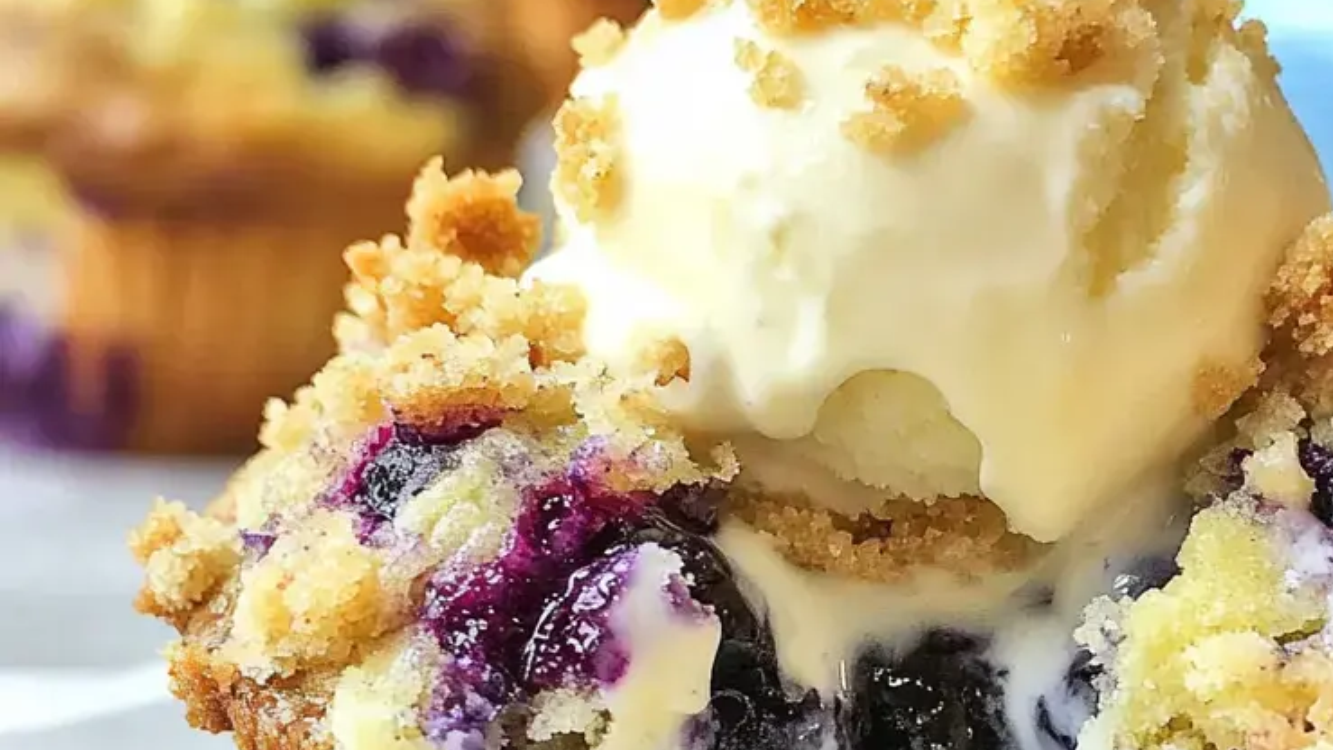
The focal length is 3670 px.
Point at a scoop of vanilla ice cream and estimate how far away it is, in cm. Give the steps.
Location: (937, 192)
Endpoints: (560, 146), (1297, 229)
Size in the image = √((1297 − 560)² + (229 − 146)²) = 742 px
Real size ≈ 3.8 cm
Distance from the camera = focal length × real size ÷ size in the image = 3670 × 3.8 ÷ 742 = 18.8 cm
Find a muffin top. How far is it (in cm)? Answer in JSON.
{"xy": [1101, 676], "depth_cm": 18.5}
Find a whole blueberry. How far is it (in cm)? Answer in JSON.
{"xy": [926, 738], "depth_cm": 18.6}
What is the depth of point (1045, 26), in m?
0.186
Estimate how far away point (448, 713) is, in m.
0.181
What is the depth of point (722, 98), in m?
0.190
